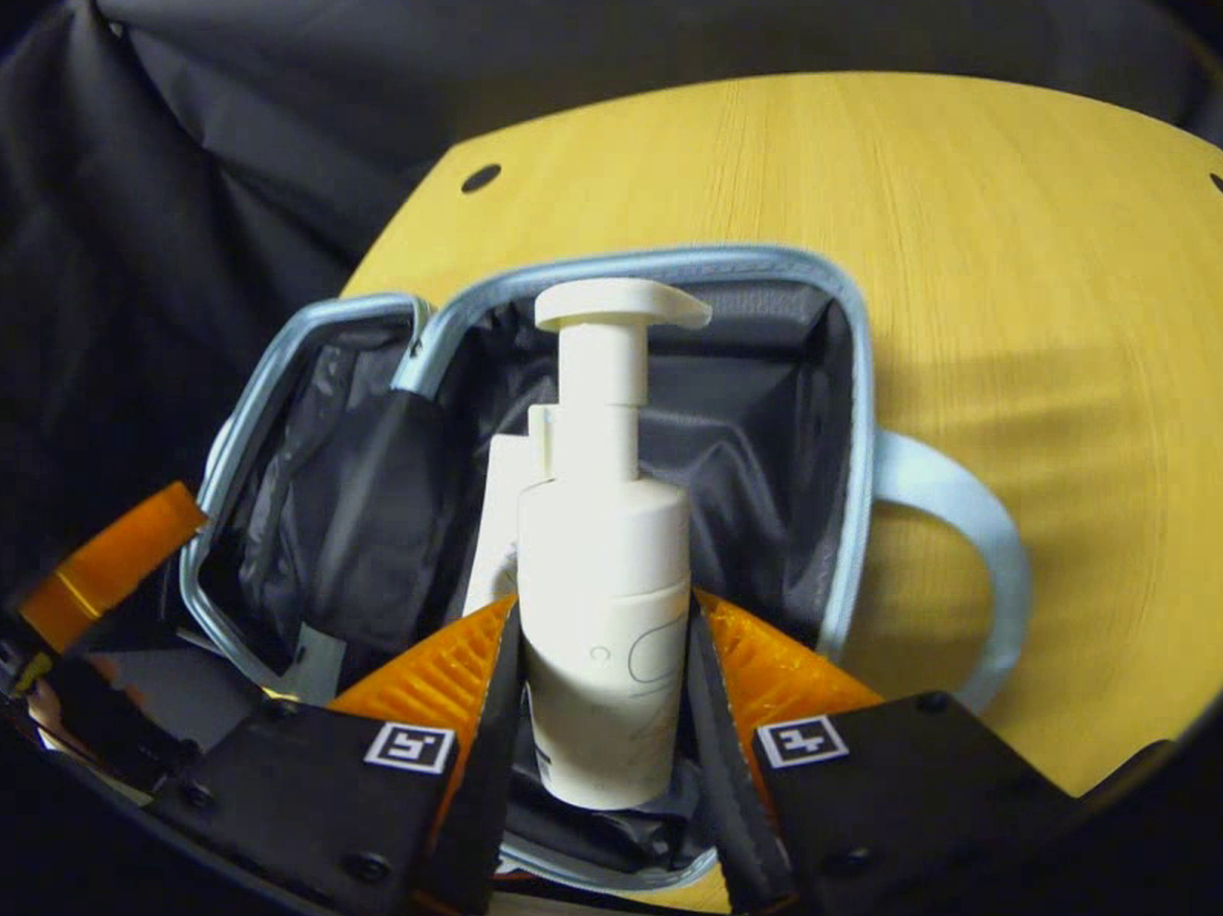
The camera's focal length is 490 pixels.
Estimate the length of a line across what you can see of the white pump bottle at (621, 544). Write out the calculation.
Real size ~ 4.1 cm
Edge pixels: (519, 537), (689, 549)
Size in pixels = sqrt((689 - 519)**2 + (549 - 537)**2) = 170 px
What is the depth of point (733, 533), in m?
0.204
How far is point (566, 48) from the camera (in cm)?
42.2
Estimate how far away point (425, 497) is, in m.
0.224
